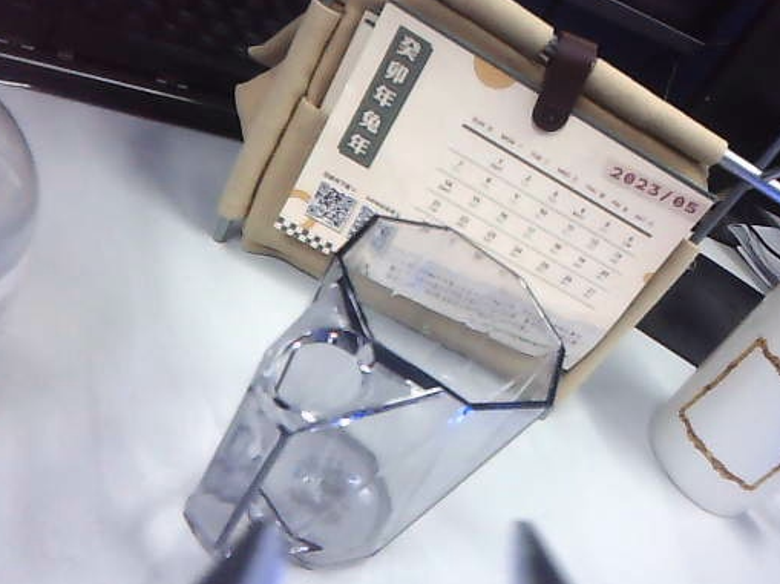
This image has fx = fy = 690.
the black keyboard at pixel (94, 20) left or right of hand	left
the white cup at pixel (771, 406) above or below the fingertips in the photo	above
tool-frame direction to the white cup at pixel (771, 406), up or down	down
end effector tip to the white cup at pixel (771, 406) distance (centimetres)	30.4
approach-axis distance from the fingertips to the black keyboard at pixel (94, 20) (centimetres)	30.9
